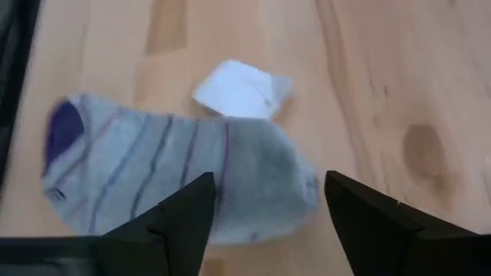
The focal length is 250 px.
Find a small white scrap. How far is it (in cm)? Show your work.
Position in the image: (242, 90)
Edges: (204, 79), (281, 105)
Size in pixels = sqrt((281 - 204)^2 + (105 - 79)^2) = 81 px
True size: about 4.8 cm
Distance from the camera = focal length * true size / size in pixels = 250 * 4.8 / 81 = 14.8 cm
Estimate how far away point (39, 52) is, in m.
0.198
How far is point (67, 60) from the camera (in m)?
0.187
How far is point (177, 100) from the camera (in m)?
0.153
